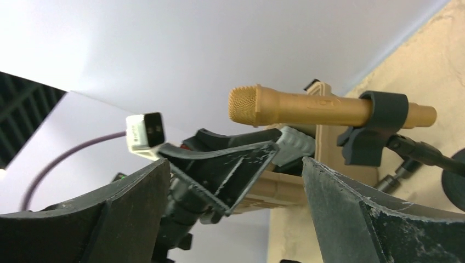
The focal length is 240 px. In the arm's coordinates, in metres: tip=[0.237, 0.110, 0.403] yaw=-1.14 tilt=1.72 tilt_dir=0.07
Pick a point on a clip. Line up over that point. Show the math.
Clip: at (374, 129)
Going straight down, the gripper lands: right of the image
Gap right in the image ≈ 0.044 m (measured parallel to the ground, though from here the point appears left of the landing spot)
Gap up in the image ≈ 0.122 m
Image right, in the arm's axes = (cos(yaw), sin(yaw)) = (cos(-1.14), sin(-1.14)) = (0.418, -0.909)
Image up, in the arm's axes = (-sin(yaw), cos(yaw)) = (0.909, 0.418)
Move = gap right * image right + gap up * image up = 0.044 * (0.418, -0.909) + 0.122 * (0.909, 0.418) = (0.129, 0.011) m
New position = tip + move = (0.237, 0.110) + (0.129, 0.011) = (0.366, 0.121) m
Length of the move = sqrt(0.129^2 + 0.011^2) = 0.129 m
Lined up already (within 0.02 m)? 0.129 >= 0.02, so no
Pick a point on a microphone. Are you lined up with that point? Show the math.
Microphone: at (324, 108)
Going straight down, the gripper lands: right of the image
Gap right in the image ≈ 0.041 m (measured parallel to the ground, though from here the point appears left of the landing spot)
Gap up in the image ≈ 0.125 m
Image right, in the arm's axes = (cos(yaw), sin(yaw)) = (cos(-1.14), sin(-1.14)) = (0.418, -0.909)
Image up, in the arm's axes = (-sin(yaw), cos(yaw)) = (0.909, 0.418)
Move = gap right * image right + gap up * image up = 0.041 * (0.418, -0.909) + 0.125 * (0.909, 0.418) = (0.131, 0.015) m
New position = tip + move = (0.237, 0.110) + (0.131, 0.015) = (0.368, 0.125) m
Length of the move = sqrt(0.131^2 + 0.015^2) = 0.132 m
Lined up (within 0.02 m)? 0.132 >= 0.02, so no
